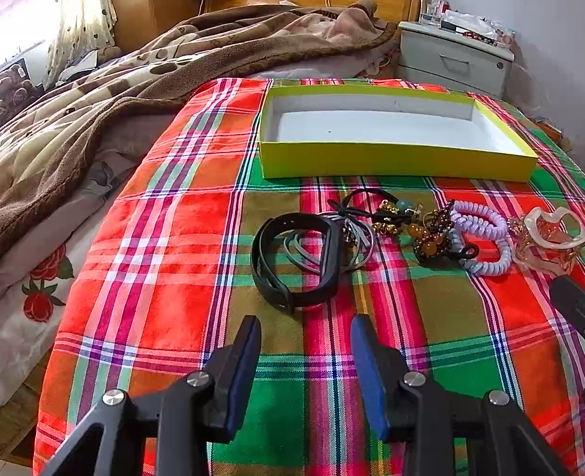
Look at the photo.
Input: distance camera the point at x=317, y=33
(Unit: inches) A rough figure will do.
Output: Roughly 36 in from the viewpoint.
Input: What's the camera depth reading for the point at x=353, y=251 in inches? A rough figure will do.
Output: 7 in.
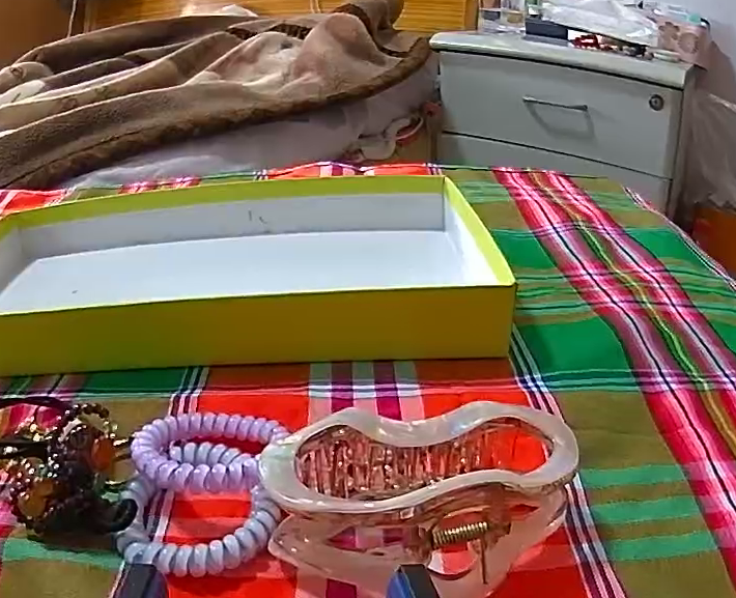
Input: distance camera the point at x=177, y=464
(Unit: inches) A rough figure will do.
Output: Roughly 7 in from the viewpoint.
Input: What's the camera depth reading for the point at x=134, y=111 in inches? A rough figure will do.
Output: 29 in.
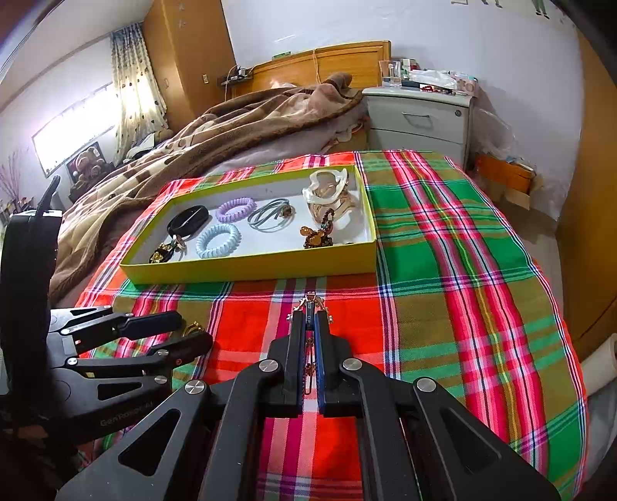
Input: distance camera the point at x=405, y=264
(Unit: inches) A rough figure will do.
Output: Roughly 8 in from the viewpoint.
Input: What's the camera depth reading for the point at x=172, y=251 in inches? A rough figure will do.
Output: 10 in.
